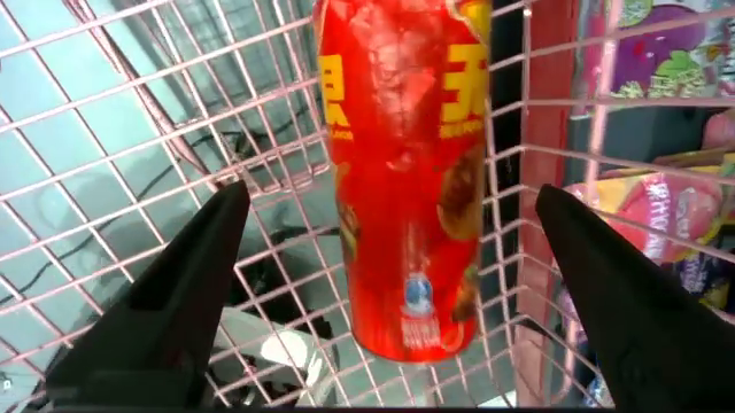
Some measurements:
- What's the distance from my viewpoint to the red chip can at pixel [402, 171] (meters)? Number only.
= 0.131
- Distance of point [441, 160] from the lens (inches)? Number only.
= 5.1
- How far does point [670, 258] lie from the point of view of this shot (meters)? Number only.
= 0.380
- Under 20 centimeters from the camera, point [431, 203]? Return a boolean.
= true
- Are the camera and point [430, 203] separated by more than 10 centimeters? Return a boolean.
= true
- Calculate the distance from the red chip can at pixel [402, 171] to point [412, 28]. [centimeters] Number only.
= 4.5
